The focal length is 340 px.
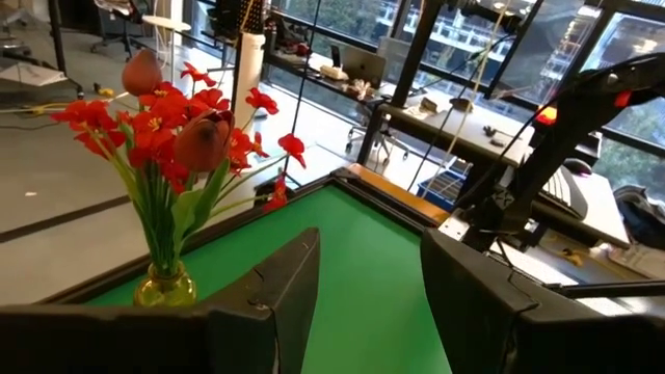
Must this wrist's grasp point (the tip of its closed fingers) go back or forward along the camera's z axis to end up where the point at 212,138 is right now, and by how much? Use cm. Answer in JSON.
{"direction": "forward", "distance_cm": 10.5}

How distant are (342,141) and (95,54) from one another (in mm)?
2817

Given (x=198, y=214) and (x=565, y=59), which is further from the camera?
(x=565, y=59)

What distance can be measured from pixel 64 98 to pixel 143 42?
148.7 cm

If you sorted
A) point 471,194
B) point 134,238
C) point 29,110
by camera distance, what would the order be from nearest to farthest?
point 471,194 < point 134,238 < point 29,110

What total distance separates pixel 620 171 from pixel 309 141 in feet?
8.88

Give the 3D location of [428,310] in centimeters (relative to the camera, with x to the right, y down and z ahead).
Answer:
(15.6, 20.1, 56.3)

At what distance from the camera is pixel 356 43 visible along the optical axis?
11.738 feet

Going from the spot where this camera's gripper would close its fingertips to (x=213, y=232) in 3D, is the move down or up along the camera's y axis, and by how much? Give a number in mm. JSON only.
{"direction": "down", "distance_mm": 53}

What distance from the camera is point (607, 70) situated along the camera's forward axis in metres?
0.47

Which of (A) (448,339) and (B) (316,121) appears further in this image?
(B) (316,121)

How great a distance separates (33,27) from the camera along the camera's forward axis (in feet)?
10.45

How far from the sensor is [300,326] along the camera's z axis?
8.7 cm

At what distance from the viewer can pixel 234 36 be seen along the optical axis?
2.21 m

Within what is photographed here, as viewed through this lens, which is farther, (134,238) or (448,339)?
(134,238)

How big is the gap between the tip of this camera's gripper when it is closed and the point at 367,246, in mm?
568

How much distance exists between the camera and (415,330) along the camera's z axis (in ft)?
1.70

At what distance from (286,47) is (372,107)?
99.0 centimetres

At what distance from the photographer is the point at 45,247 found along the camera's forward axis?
4.873ft

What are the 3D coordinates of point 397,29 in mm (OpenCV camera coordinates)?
(613, -1596, 3326)

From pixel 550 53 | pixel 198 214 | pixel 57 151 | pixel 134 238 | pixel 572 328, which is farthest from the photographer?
pixel 57 151

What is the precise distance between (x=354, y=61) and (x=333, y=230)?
6.460 feet

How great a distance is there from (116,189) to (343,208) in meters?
1.71

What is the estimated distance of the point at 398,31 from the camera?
3.33 metres

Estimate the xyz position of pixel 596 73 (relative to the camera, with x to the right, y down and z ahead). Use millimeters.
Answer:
(378, -169, 481)

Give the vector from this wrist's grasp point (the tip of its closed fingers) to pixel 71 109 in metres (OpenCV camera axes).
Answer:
(-0.204, -0.078, 0.134)

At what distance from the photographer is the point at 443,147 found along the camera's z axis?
1019 mm
